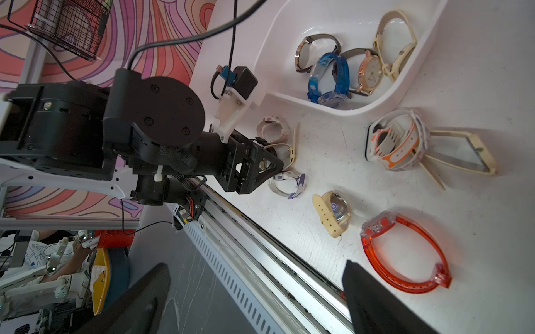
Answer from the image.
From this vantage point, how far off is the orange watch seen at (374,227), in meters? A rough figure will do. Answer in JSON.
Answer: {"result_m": 0.20}
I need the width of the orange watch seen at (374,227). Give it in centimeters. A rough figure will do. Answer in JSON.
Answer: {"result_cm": 6}
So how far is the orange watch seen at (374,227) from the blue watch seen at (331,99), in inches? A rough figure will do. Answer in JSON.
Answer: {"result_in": 7}
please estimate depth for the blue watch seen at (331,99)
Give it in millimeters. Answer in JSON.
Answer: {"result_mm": 271}
